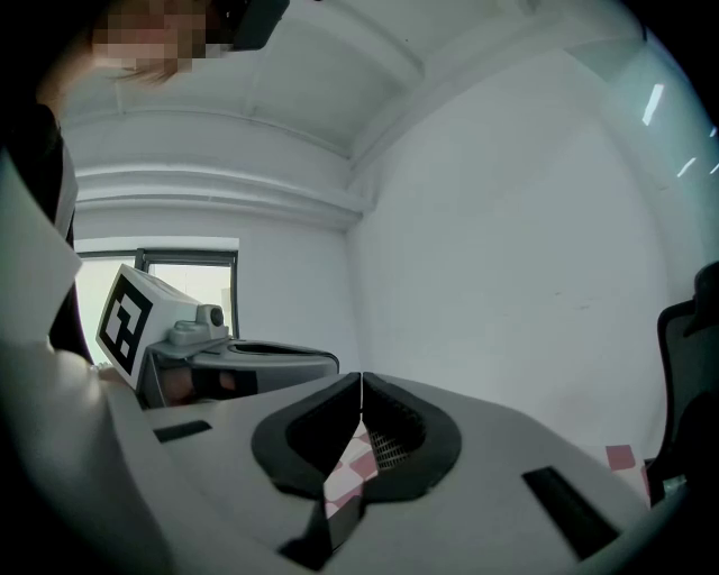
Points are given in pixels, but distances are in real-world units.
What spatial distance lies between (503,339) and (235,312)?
1929mm

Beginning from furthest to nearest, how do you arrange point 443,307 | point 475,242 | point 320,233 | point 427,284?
point 320,233
point 427,284
point 443,307
point 475,242

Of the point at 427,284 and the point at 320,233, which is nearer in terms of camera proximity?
the point at 427,284

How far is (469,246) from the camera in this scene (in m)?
0.845

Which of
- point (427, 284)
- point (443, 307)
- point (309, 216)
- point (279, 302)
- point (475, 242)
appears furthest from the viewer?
point (309, 216)

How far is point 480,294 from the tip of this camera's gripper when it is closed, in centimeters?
95.2

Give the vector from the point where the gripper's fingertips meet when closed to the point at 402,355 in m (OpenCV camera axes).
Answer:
(0.323, 0.461, 1.127)

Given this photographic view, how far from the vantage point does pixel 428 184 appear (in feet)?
3.337

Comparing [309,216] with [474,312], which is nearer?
[474,312]

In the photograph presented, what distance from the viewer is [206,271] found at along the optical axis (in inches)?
48.46

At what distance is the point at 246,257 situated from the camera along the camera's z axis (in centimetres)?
120.4

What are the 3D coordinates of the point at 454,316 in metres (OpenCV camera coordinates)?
(0.549, 0.164, 0.926)

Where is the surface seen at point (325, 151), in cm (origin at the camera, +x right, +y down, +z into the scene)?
(-47.7, -181.3, 185.9)

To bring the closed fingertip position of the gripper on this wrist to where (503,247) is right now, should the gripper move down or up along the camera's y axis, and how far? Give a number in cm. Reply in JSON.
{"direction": "up", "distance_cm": 25.9}

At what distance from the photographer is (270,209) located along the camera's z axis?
4.127 ft

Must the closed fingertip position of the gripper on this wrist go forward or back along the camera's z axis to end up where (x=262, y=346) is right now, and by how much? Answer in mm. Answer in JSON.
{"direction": "forward", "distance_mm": 54}

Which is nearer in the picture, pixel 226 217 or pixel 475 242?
pixel 475 242

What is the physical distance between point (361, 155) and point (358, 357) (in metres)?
2.231

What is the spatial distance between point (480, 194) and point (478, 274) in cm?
44.9

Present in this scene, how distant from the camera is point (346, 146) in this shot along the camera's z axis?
2021 mm

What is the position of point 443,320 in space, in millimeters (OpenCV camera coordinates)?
(506, 199, 984)

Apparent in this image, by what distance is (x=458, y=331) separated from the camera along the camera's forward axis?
902 mm

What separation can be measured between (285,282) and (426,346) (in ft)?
3.935

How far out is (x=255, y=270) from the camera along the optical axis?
1234 millimetres

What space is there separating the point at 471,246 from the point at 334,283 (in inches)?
47.35

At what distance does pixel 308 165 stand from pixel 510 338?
7.805ft

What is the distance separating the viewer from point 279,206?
1248mm
